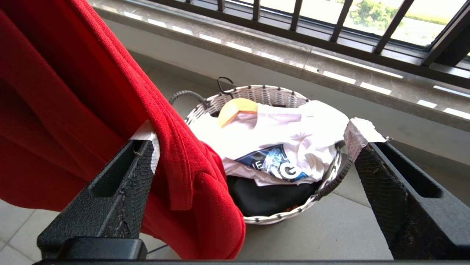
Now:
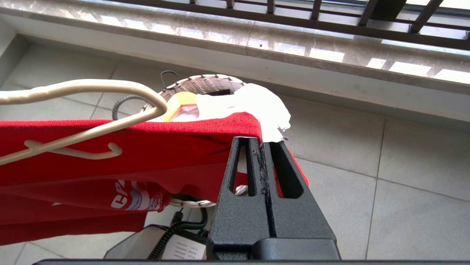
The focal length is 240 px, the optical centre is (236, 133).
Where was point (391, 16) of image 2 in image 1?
[452, 63]
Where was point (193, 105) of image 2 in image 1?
[253, 112]
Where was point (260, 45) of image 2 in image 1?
[317, 70]
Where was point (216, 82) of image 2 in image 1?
[274, 96]
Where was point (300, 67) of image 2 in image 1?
[351, 99]
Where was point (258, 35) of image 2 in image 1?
[315, 61]
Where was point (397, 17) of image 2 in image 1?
[457, 65]
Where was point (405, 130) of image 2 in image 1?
[444, 180]
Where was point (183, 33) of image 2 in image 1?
[237, 47]
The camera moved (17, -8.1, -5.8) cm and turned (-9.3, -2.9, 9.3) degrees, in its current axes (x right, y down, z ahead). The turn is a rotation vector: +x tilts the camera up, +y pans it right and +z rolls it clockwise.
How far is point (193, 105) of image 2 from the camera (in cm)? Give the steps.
Same point in image 1: (253, 112)
Lens distortion: small
Corrected for the turn = (253, 112) rotated by (9.3, 2.9, -9.3) degrees = (259, 68)
Disparity in x = 259 − 193 = 66 px
Pixels from centre = 259 − 236 = 23 px
Depth = (focal length × move right − pixels from centre × move ahead) / disparity = (240 × 17 − 23 × (-5.8)) / 66 = (4080 − (-133.4)) / 66 = 4213.4 / 66 = 63.8 cm
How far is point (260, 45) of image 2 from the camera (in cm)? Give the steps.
Same point in image 1: (317, 70)
Lens distortion: small
Corrected for the turn = (317, 70) rotated by (9.3, 2.9, -9.3) degrees = (321, 10)
Disparity in x = 321 − 260 = 61 px
Pixels from centre = 321 − 236 = 85 px
Depth = (focal length × move right − pixels from centre × move ahead) / disparity = (240 × 17 − 85 × (-5.8)) / 61 = (4080 − (-493)) / 61 = 4573 / 61 = 75.0 cm
